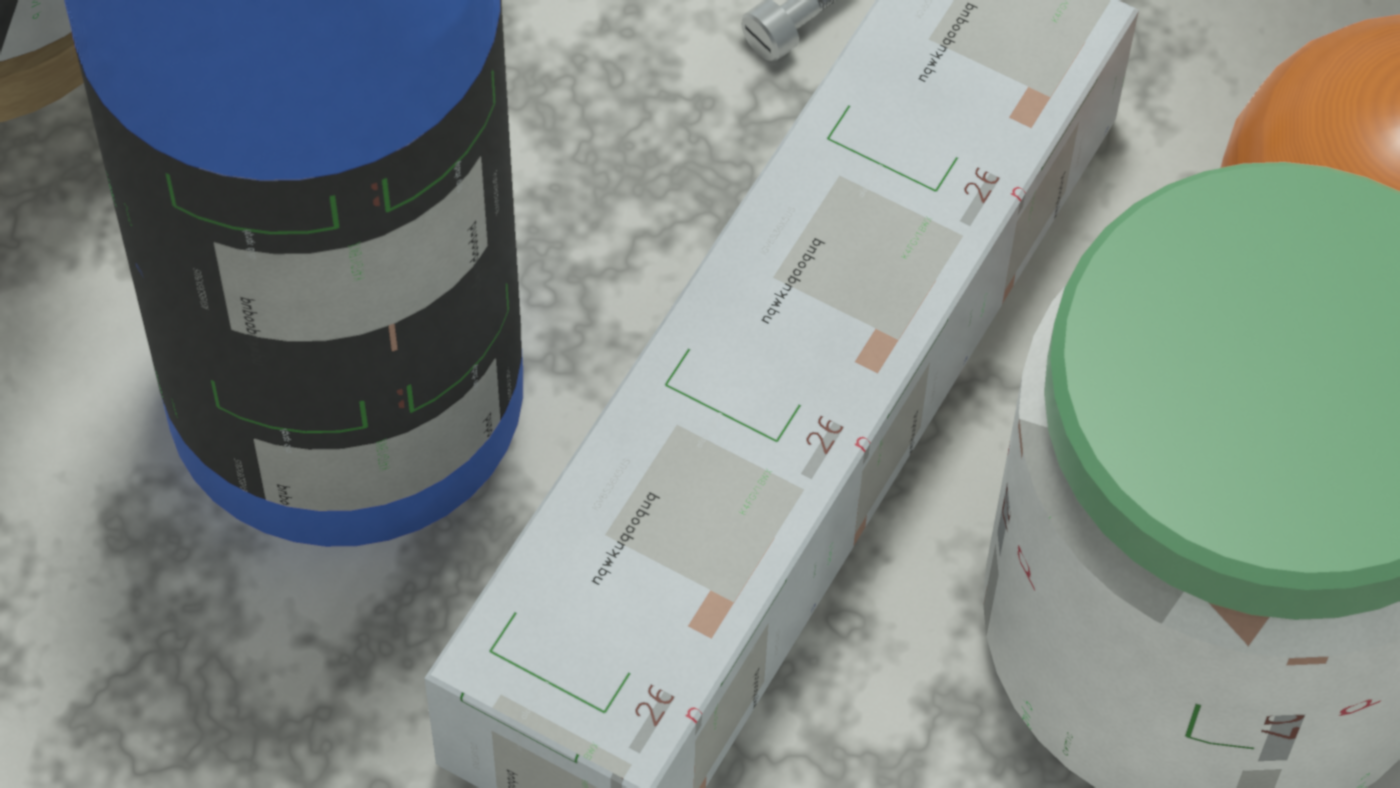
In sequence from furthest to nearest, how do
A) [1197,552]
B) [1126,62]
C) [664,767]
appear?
[1126,62] > [664,767] > [1197,552]

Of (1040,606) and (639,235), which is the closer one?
(1040,606)

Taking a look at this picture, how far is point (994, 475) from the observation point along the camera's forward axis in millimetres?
677

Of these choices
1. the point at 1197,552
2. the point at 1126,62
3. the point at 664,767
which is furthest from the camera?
the point at 1126,62

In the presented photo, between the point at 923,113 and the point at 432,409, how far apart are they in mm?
110

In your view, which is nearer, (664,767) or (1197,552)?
(1197,552)

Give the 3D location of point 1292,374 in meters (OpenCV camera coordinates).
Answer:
(0.095, -0.003, 0.576)

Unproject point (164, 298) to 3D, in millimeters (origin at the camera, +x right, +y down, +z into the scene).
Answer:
(-90, -16, 606)

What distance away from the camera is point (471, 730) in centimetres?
62.2

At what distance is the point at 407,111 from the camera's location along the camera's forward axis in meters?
0.55

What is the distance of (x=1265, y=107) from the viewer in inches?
25.85

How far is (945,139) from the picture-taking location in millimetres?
666

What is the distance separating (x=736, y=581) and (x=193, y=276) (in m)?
0.11

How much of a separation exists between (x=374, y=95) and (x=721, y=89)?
0.18 metres

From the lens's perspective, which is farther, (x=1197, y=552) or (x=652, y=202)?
(x=652, y=202)

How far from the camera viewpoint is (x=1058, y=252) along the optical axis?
2.298ft

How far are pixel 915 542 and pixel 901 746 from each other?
4.1 cm

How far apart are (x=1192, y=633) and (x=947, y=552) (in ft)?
0.33

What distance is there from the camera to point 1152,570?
57.2 cm

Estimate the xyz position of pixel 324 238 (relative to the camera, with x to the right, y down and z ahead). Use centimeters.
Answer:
(-6.0, -2.5, 57.2)

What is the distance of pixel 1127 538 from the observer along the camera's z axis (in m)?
0.57

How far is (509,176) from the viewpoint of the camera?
2.010ft

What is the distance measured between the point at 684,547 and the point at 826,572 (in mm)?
40
